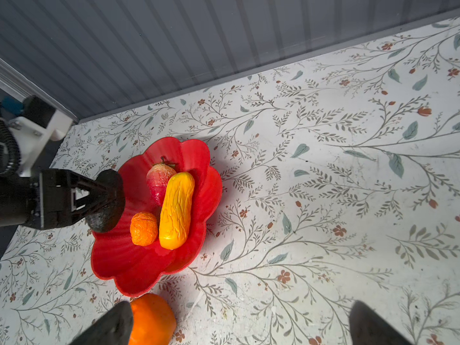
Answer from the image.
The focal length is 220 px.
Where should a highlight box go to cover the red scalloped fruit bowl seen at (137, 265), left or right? left
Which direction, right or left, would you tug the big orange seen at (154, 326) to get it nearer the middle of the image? right
